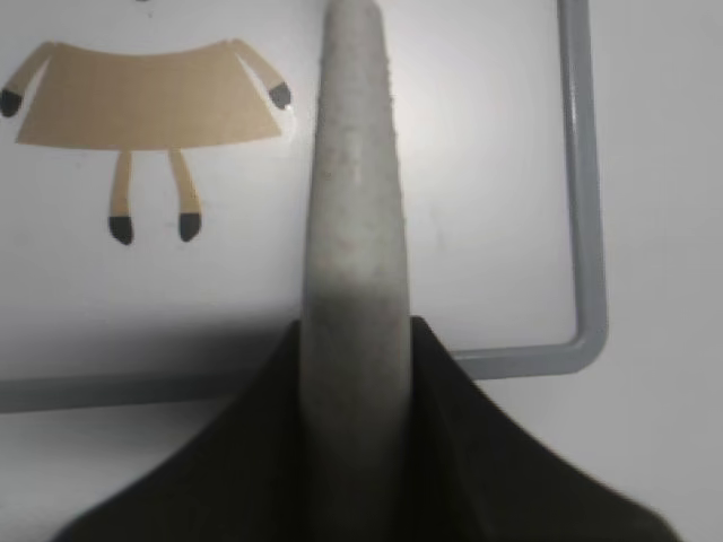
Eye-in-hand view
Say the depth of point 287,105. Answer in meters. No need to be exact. It's roughly 0.14m from the lens.
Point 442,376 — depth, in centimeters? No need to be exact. Roughly 9cm.
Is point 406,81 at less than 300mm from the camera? yes
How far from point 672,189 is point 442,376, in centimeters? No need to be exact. 9cm or so.
